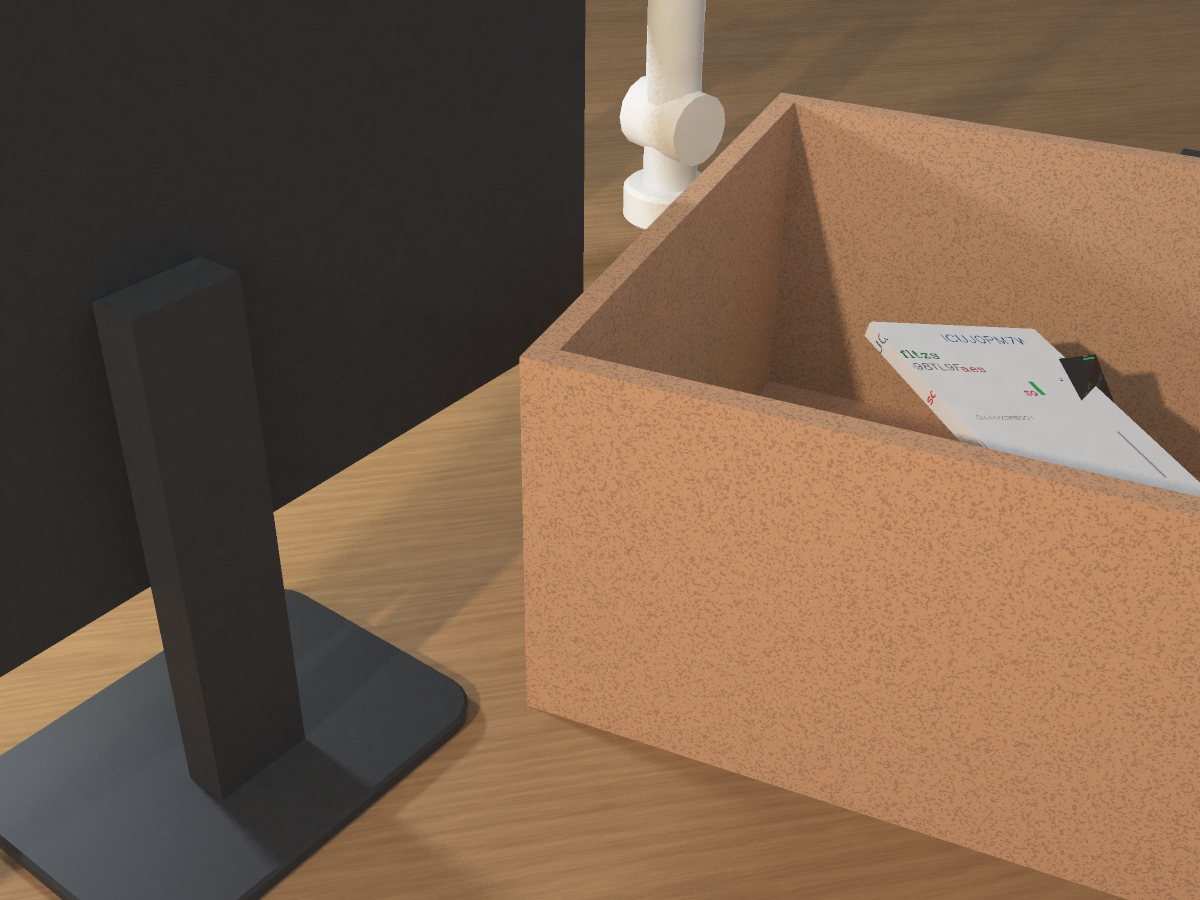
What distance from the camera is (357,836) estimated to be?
701 millimetres

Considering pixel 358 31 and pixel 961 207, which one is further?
pixel 961 207

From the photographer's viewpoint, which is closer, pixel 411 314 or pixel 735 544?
pixel 735 544

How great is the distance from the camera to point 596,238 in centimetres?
128.3

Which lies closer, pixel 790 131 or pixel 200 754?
pixel 200 754

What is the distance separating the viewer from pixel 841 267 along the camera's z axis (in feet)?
3.27

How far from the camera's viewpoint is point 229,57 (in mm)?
585

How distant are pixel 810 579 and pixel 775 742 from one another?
0.11 meters

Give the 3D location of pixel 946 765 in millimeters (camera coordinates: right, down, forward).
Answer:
(166, 151, 679)

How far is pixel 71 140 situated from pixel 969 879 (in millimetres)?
520

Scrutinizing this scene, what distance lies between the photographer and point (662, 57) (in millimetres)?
1220

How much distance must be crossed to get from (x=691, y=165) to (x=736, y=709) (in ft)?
2.19

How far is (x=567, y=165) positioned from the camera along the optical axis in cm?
79.9

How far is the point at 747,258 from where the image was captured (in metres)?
0.93

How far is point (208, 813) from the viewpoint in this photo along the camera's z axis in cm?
69.9

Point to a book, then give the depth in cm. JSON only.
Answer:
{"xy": [1022, 401], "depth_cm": 78.2}

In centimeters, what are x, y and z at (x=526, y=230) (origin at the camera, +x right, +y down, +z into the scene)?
(-4.1, -12.2, 78.9)

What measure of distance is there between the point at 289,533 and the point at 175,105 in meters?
0.39
